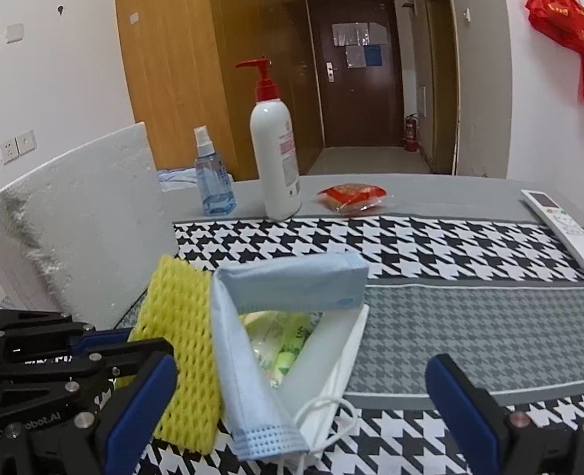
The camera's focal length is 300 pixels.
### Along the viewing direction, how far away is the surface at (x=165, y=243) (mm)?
319

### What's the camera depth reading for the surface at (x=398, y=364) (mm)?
171

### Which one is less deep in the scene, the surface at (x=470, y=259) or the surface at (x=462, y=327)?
surface at (x=462, y=327)

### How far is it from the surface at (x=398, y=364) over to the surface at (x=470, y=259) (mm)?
145

